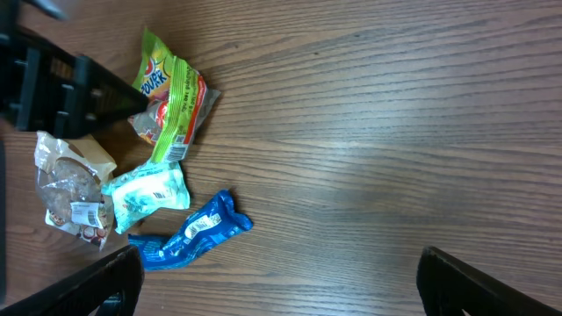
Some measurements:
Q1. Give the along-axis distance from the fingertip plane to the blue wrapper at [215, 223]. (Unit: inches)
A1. Approximately 7.9 inches.

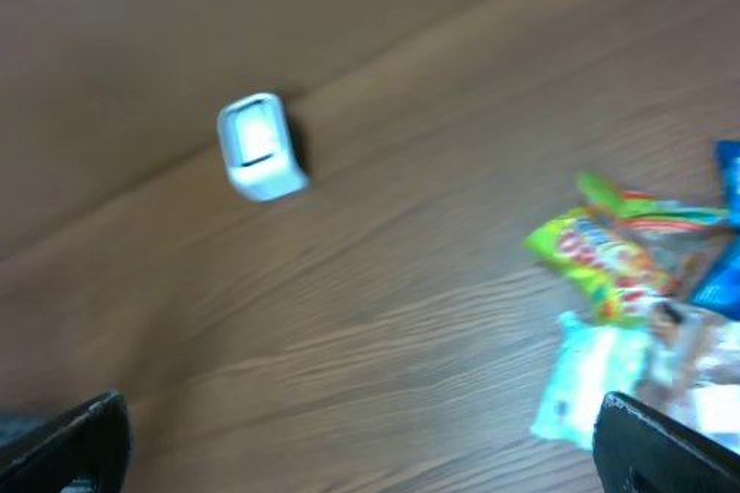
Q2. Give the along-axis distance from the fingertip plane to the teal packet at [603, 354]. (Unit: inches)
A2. Approximately 10.9 inches.

